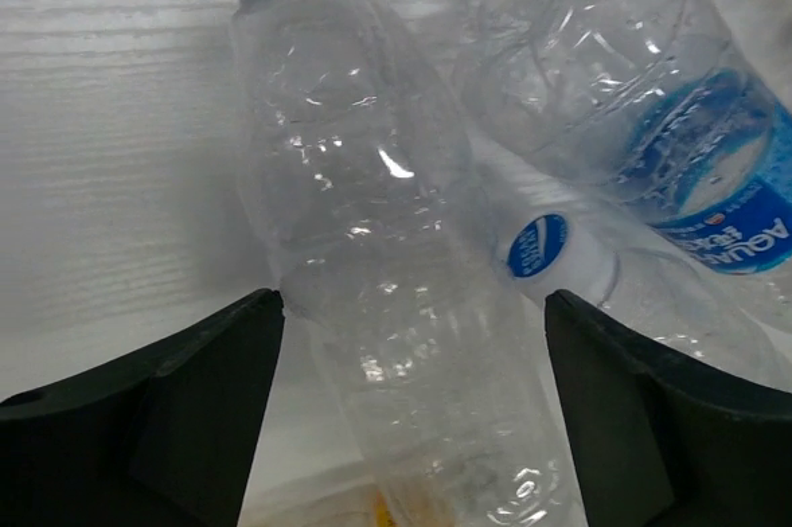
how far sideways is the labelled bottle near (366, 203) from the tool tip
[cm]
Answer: left by 1.3 cm
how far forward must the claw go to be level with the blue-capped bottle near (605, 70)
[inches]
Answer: 1.5 in
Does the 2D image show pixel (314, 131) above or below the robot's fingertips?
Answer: above
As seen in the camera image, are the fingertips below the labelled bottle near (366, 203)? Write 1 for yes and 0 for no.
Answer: 1
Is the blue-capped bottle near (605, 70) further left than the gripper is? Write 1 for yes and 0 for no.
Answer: 0
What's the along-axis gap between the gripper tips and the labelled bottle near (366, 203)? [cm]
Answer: 1.9 cm
